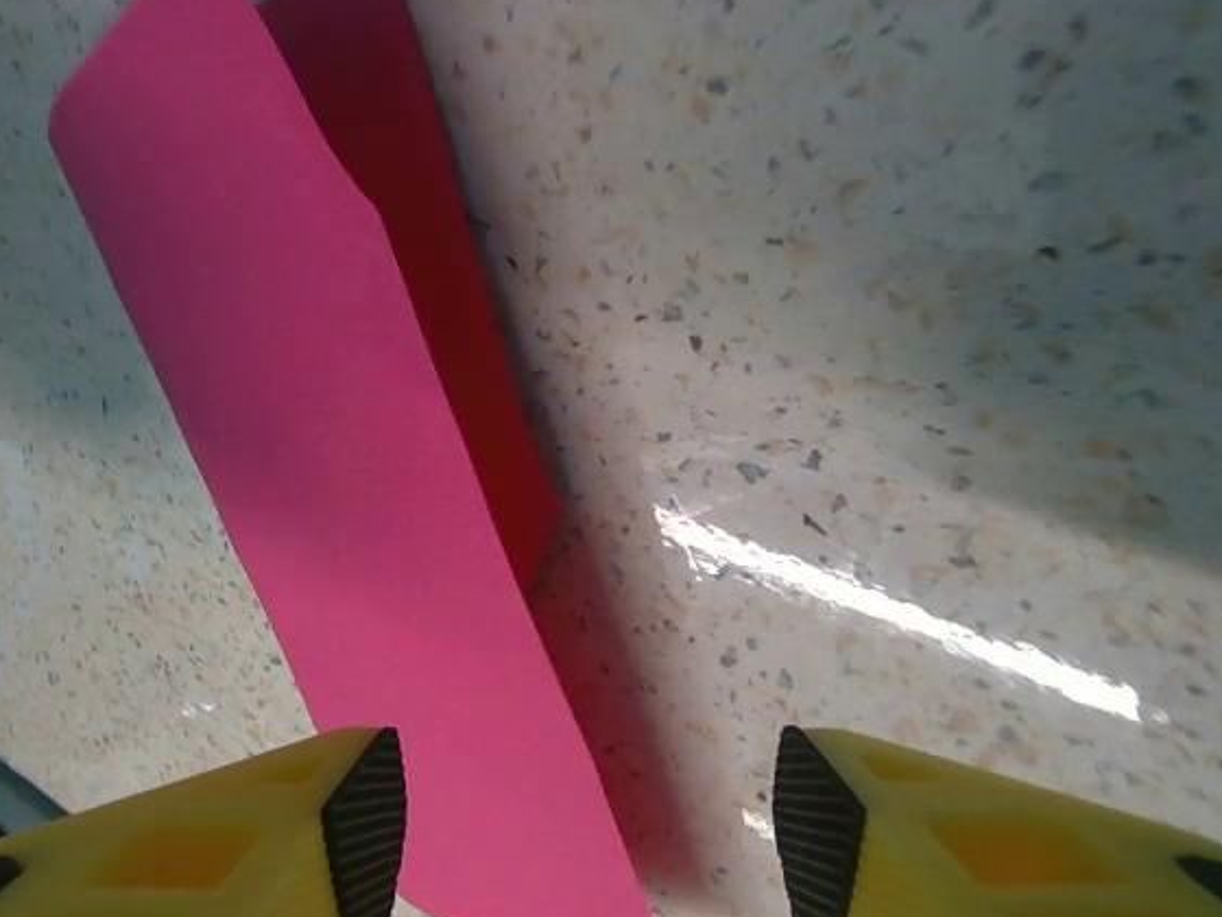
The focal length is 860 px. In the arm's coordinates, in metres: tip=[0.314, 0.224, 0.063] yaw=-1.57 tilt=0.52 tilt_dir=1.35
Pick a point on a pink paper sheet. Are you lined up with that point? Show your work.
Pink paper sheet: pixel (247, 249)
Where the gripper would land: (747, 567)
Offset right in the image ≈ -0.088 m
Offset up in the image ≈ 0.047 m
Image right, in the arm's axes = (cos(yaw), sin(yaw)) = (cos(-1.57), sin(-1.57)) = (0.001, -1.000)
Image up, in the arm's axes = (-sin(yaw), cos(yaw)) = (1.000, 0.001)
Move = offset right × image right + offset up × image up = -0.088 × (0.001, -1.000) + 0.047 × (1.000, 0.001) = (0.047, 0.088) m
New position = tip + move = (0.314, 0.224) + (0.047, 0.088) = (0.361, 0.312) m
Length of the move = √(0.047² + 0.088²) = 0.100 m
Lined up (within 0.02 m)? 0.100 ≥ 0.02, so no
